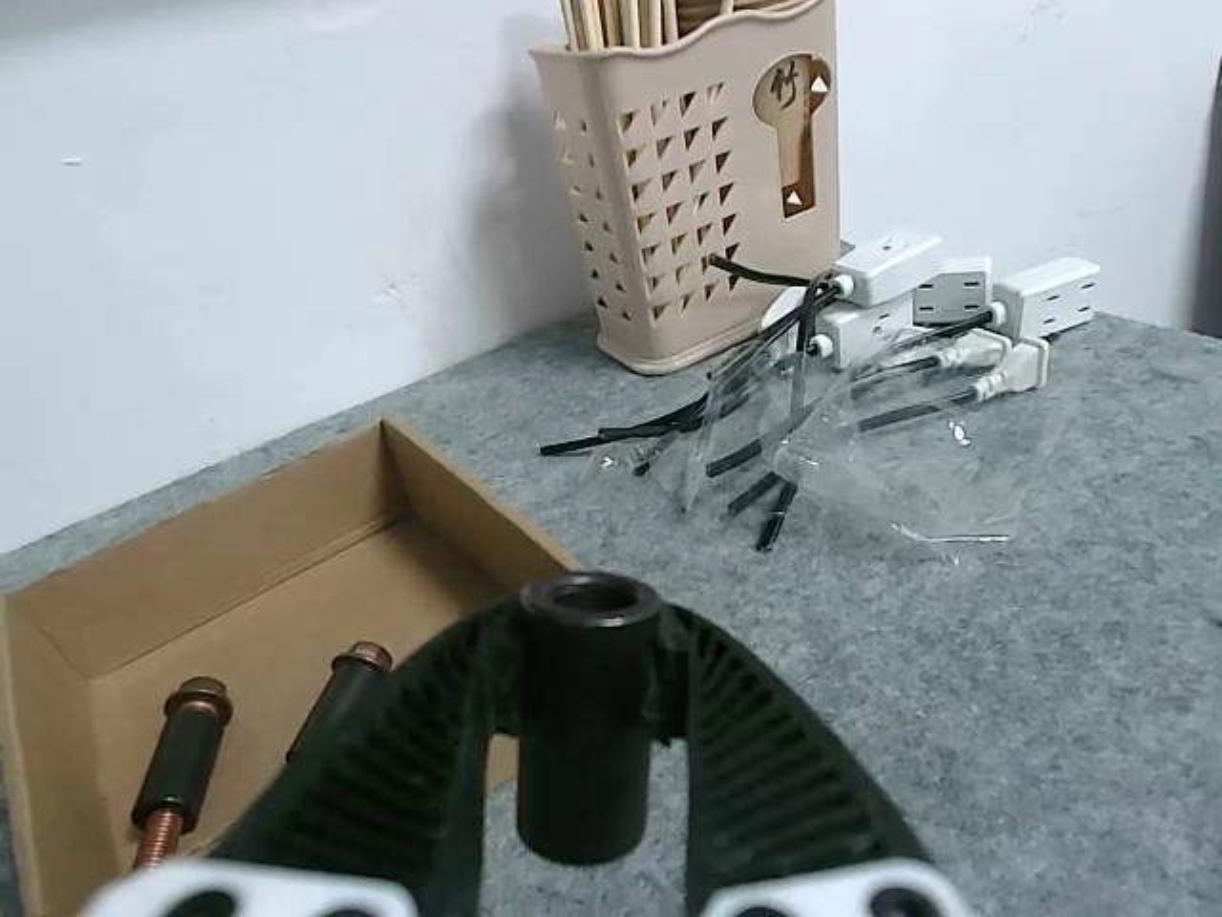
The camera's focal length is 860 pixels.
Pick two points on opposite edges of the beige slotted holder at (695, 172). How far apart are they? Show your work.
Physical span ≈ 14.8 cm
Edge pixels: (564, 188), (839, 183)
Apparent span = √((839 − 564)² + (188 − 183)²) = 275 px
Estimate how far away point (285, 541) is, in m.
0.34
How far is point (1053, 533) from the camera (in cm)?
30.5
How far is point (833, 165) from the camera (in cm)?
45.9
